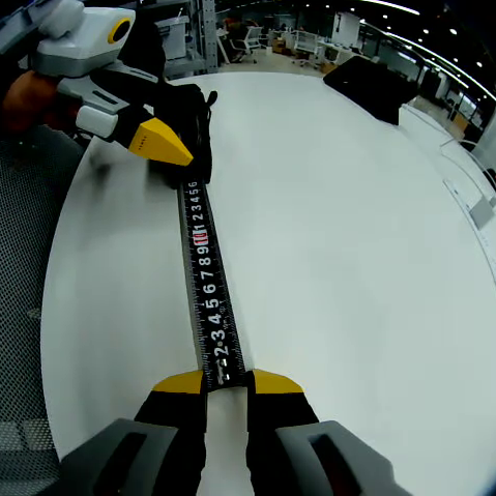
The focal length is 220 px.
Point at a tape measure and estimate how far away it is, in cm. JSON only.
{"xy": [212, 320], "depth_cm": 11.8}
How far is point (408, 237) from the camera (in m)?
0.169
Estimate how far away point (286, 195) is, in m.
0.188
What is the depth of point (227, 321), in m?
0.118
